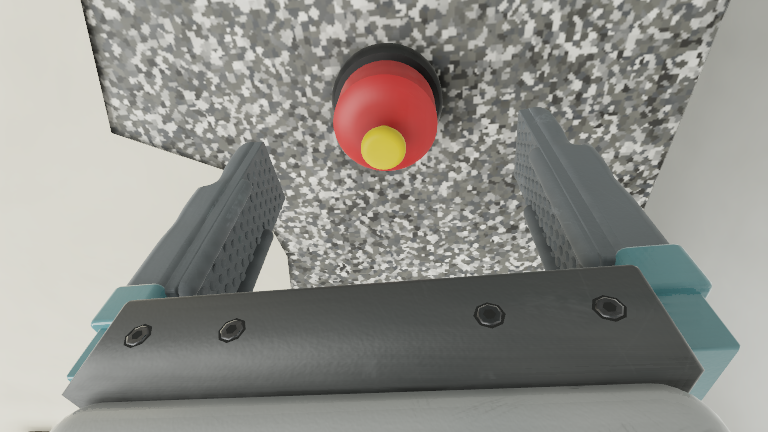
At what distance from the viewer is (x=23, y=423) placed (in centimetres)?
55.8

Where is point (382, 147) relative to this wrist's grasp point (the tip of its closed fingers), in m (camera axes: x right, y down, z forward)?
(-0.003, -0.010, 0.032)

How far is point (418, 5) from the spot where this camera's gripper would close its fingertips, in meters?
0.103

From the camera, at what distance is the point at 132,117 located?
0.821 feet

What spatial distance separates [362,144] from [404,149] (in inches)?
0.80

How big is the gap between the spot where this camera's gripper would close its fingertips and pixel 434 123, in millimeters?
62

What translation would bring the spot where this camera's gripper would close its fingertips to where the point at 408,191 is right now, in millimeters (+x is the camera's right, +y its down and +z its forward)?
(15, 5, 127)

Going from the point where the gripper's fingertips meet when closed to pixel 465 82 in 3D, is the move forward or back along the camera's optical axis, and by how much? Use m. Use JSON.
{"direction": "forward", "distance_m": 0.076}

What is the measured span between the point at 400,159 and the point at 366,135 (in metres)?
0.020

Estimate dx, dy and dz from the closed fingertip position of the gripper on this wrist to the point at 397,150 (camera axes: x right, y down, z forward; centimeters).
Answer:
(0.4, -0.8, 3.3)

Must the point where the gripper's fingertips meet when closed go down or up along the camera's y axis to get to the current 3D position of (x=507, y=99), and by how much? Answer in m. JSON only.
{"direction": "up", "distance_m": 0.047}

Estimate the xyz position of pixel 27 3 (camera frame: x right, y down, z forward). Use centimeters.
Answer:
(-19.2, -11.4, 20.7)

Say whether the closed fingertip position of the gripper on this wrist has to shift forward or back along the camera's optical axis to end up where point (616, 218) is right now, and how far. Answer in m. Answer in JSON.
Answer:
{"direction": "back", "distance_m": 0.066}

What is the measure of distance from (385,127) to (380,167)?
20mm

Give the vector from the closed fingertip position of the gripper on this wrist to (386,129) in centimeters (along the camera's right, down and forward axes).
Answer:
(-0.2, -1.8, 2.9)

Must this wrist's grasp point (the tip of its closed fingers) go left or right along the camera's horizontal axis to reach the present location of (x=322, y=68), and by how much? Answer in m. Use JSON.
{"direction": "left", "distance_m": 0.039}

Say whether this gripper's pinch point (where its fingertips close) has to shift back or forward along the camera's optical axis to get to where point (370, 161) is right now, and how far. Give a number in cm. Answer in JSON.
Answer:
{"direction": "forward", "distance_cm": 3.7}

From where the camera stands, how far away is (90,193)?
0.287 meters

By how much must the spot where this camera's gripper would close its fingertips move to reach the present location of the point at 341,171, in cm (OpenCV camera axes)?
(-3.3, -0.8, 11.8)

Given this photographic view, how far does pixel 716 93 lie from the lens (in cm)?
69.4
